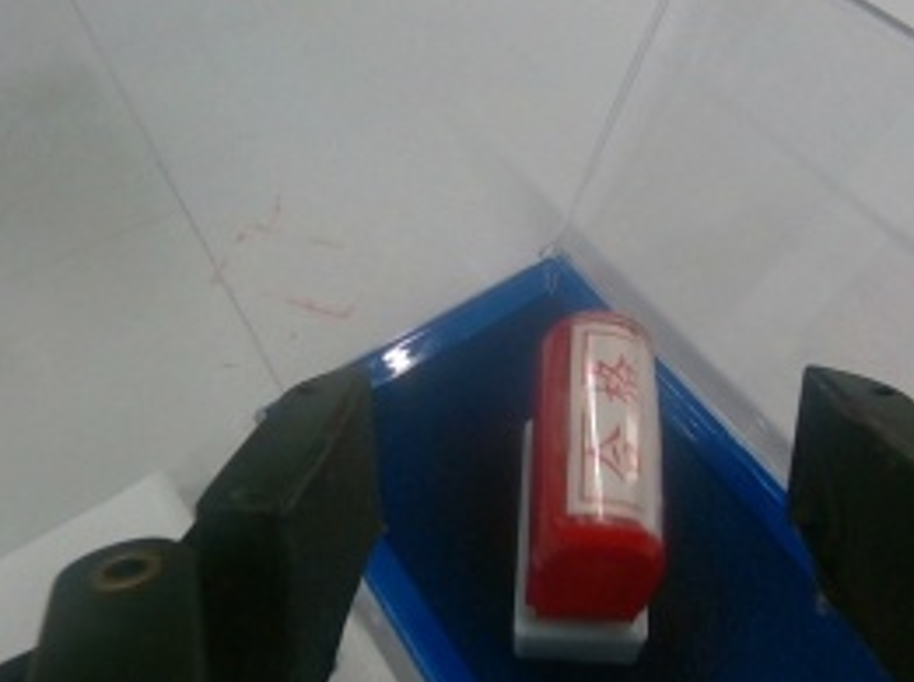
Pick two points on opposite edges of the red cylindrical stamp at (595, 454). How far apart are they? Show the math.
Physical size ≈ 5.0 cm
Edges: (595, 313), (595, 617)
Apparent size = 617 − 313 = 304 px
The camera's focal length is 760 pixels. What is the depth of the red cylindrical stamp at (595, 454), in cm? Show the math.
Distance from the camera = focal length × physical size ÷ apparent size = 760 × 5.0 ÷ 304 = 12.5 cm
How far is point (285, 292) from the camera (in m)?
0.210
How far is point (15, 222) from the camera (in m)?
0.224
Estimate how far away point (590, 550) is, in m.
0.110
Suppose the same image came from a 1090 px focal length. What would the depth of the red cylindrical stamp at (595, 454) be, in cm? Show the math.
Distance from the camera = focal length × physical size ÷ apparent size = 1090 × 5.0 ÷ 304 = 17.9 cm
